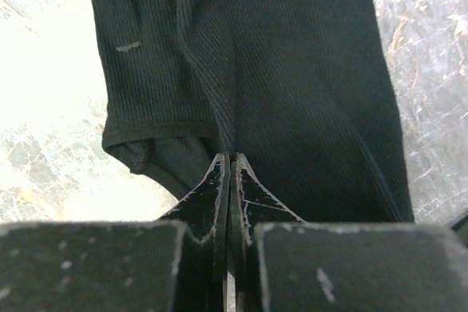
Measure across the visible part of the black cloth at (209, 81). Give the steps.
Physical size ~ 14.9 cm
Edges: (107, 90), (387, 68)
Size in the image = sqrt((387 - 107)**2 + (90 - 68)**2) = 281 px
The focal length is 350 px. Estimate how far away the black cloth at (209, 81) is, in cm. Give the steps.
Depth = focal length * physical size / size in the image = 350 * 14.9 / 281 = 18.6 cm
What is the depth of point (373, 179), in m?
0.171
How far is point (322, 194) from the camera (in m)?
0.174
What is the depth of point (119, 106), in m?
0.173
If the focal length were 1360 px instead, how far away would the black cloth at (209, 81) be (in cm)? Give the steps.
Depth = focal length * physical size / size in the image = 1360 * 14.9 / 281 = 72.1 cm
